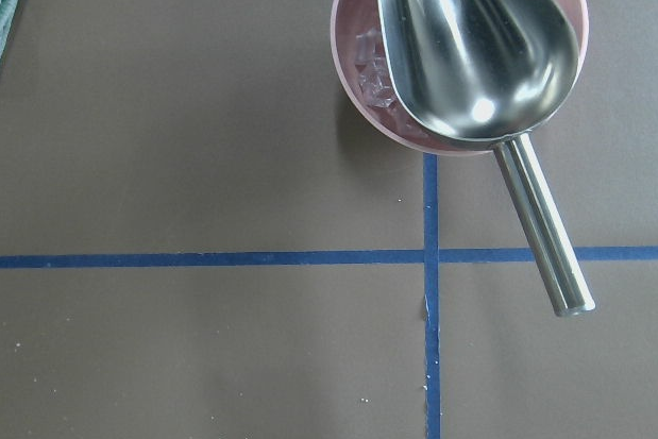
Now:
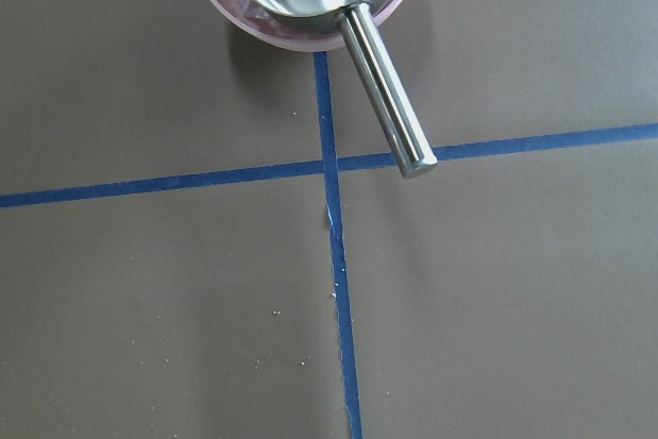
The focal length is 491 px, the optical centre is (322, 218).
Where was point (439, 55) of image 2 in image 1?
[551, 156]
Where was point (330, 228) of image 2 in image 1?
[426, 318]
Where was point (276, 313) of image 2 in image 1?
[364, 400]
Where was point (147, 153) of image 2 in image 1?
[242, 226]
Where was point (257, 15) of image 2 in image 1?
[379, 104]
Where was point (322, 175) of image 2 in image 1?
[422, 265]
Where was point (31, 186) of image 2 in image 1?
[115, 248]
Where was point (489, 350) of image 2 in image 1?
out of view
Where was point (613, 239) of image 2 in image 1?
out of view
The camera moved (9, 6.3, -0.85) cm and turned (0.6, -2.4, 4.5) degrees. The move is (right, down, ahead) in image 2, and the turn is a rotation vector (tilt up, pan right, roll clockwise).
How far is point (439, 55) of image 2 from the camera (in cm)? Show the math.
Match in image 1: (551, 156)
Lens distortion: small
Without the rotation = (551, 156) rotated by (-0.6, 2.4, -4.5) degrees = (571, 141)
Parallax in x = 571 - 439 = 132 px
Pixels from centre = 571 - 322 = 249 px
Depth = (focal length * move right - pixels from centre * move ahead) / parallax = (491 * 9 - 249 * (-0.85)) / 132 = (4419 - (-211.65)) / 132 = 4630.65 / 132 = 35.1 cm
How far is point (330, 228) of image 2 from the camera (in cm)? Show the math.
Match in image 1: (426, 318)
Lens distortion: small
Without the rotation = (426, 318) rotated by (-0.6, 2.4, -4.5) degrees = (456, 315)
Parallax in x = 456 - 330 = 126 px
Pixels from centre = 456 - 322 = 134 px
Depth = (focal length * move right - pixels from centre * move ahead) / parallax = (491 * 9 - 134 * (-0.85)) / 126 = (4419 - (-113.9)) / 126 = 4532.9 / 126 = 36.0 cm
